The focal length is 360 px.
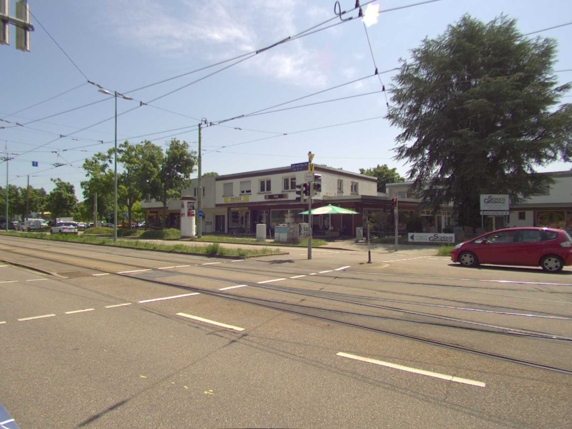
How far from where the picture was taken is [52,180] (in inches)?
2416

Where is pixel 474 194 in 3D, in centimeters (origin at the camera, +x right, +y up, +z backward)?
(1558, 162, -3087)

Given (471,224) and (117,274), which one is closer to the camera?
(117,274)

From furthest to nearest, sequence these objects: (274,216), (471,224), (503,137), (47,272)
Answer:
(274,216), (471,224), (503,137), (47,272)

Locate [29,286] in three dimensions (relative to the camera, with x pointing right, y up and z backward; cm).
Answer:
(-615, -168, -815)

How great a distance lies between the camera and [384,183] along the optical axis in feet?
190

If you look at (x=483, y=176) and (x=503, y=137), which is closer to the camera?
(x=503, y=137)

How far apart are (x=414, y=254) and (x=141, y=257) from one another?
14975mm

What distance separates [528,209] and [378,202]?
2098 centimetres

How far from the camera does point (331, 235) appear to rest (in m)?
28.7

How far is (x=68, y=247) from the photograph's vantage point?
23120 millimetres

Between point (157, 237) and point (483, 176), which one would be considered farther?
point (157, 237)

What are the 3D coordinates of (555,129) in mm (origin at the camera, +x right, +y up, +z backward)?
(19552, 6040, -27446)

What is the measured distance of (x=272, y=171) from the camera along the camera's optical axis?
1442 inches

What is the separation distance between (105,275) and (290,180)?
26343mm

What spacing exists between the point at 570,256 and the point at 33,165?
28615mm

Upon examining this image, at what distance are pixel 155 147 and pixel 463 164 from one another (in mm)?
30012

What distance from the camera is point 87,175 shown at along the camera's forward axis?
4188cm

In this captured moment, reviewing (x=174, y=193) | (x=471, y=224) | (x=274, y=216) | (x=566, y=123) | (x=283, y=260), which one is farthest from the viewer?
(x=174, y=193)

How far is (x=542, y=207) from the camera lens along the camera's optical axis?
140ft

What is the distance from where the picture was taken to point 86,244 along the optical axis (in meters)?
24.5

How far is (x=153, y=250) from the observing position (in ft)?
62.4

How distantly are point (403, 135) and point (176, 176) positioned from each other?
77.1 ft
